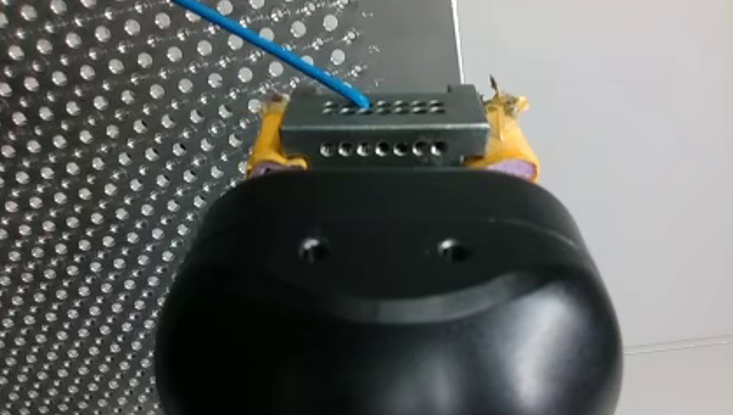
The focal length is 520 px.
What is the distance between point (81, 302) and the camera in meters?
0.433

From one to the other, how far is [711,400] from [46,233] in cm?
56.4

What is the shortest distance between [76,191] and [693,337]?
19.41 inches

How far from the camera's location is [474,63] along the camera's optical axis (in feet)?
1.089

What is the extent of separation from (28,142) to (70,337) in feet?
0.581

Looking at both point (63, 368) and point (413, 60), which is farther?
point (63, 368)

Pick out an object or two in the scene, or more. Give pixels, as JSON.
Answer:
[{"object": "dark connector block", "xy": [383, 116]}, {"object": "blue cable", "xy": [258, 42]}]

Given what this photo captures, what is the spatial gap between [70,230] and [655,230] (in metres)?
0.435

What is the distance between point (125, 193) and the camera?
1.247ft

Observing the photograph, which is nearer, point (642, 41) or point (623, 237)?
point (642, 41)

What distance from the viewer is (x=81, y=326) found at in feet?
1.450

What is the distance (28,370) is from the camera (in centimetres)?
46.8

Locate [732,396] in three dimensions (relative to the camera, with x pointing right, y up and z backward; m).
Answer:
(0.316, -0.163, -0.450)

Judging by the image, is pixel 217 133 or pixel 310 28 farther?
pixel 217 133

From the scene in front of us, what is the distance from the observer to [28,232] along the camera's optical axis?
0.402 meters

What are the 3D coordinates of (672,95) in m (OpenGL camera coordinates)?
(0.197, 0.072, -0.341)

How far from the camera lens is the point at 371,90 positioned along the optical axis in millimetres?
338

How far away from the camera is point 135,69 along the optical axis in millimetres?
338
